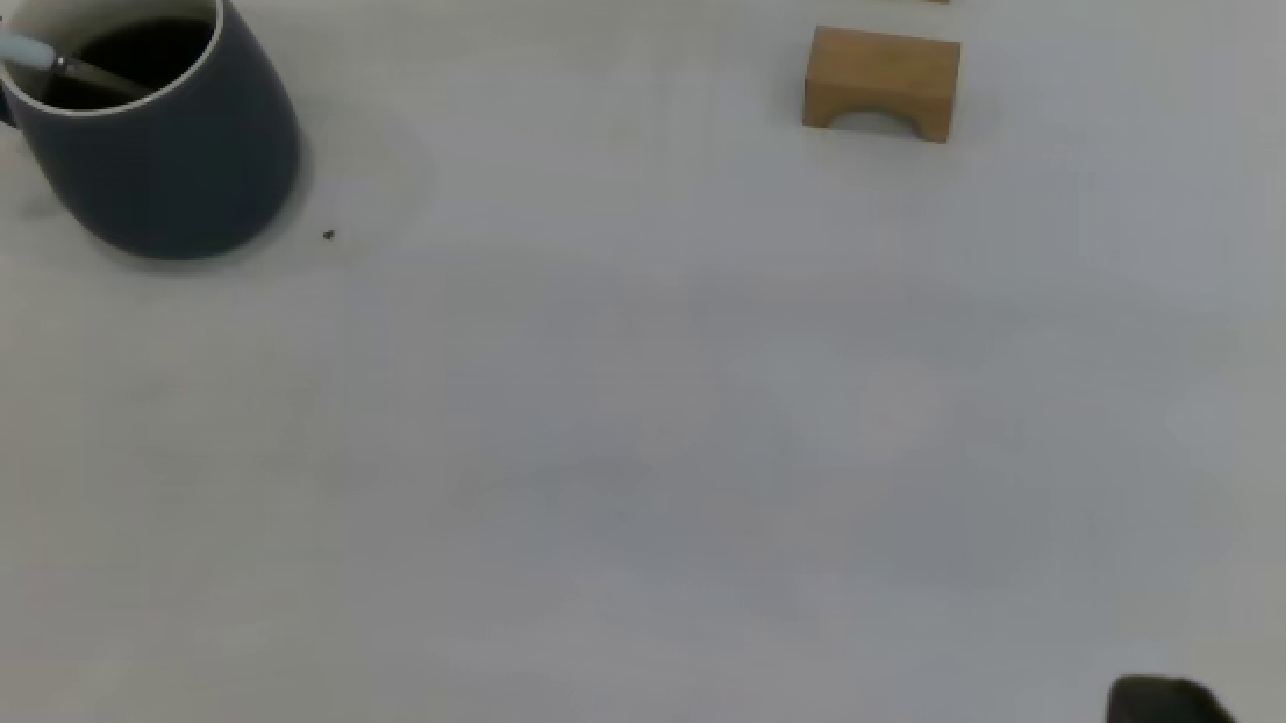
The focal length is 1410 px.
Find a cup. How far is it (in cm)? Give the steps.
Pixel: (177, 142)
Endpoints: (50, 183), (253, 35)
Apparent size = √((253 − 50)² + (183 − 35)²) = 251 px
Real size ≈ 9.3 cm
Distance = focal length × real size / apparent size = 1410 × 9.3 / 251 = 52.2 cm
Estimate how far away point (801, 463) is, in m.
0.514
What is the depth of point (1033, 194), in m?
0.572
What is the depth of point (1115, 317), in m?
0.545
